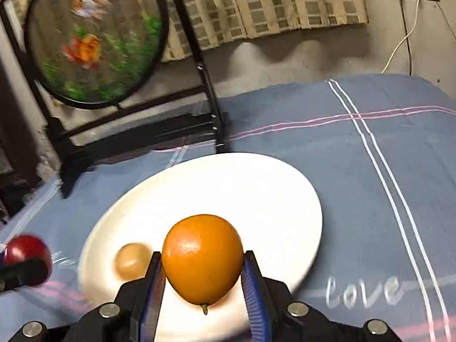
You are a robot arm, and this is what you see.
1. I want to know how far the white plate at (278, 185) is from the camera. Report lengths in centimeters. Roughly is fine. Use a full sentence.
The white plate at (278, 185) lies at roughly 29 cm from the camera.
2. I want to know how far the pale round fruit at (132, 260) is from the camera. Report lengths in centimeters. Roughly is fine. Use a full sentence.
The pale round fruit at (132, 260) lies at roughly 25 cm from the camera.
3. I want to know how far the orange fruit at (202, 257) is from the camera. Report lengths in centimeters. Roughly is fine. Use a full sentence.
The orange fruit at (202, 257) lies at roughly 10 cm from the camera.
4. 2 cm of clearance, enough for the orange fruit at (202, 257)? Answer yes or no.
No.
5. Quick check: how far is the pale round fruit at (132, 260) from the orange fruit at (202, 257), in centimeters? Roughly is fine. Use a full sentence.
The distance of the pale round fruit at (132, 260) from the orange fruit at (202, 257) is about 17 cm.
